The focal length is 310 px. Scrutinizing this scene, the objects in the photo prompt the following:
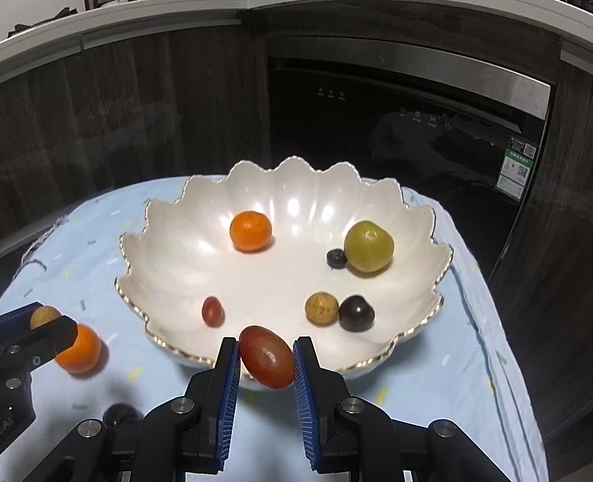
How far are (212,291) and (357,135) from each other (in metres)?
0.418

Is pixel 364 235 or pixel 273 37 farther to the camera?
pixel 273 37

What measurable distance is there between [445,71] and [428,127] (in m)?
0.099

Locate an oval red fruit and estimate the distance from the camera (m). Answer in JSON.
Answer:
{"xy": [266, 356], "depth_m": 0.103}

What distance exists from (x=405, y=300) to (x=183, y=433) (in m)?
0.218

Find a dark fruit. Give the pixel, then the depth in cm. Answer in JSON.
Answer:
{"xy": [120, 414], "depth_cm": 16.3}

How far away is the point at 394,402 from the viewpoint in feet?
0.646

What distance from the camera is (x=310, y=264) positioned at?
1.025ft

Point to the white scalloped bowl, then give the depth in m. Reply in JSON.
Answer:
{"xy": [159, 228], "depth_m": 0.295}

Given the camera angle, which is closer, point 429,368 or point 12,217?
point 429,368

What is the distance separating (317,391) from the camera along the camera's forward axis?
80mm

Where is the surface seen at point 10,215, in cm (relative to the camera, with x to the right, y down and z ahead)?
(-57.6, -6.7, 43.6)

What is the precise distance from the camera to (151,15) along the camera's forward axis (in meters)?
0.439

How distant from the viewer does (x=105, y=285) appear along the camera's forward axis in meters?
0.289

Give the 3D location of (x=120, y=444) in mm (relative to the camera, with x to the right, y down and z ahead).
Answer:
(-41, 48, 54)

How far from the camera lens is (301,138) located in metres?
0.679

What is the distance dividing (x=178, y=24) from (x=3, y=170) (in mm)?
459

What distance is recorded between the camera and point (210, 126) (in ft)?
2.226

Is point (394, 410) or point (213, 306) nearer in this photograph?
point (394, 410)

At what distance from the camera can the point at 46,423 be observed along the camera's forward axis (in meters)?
0.157
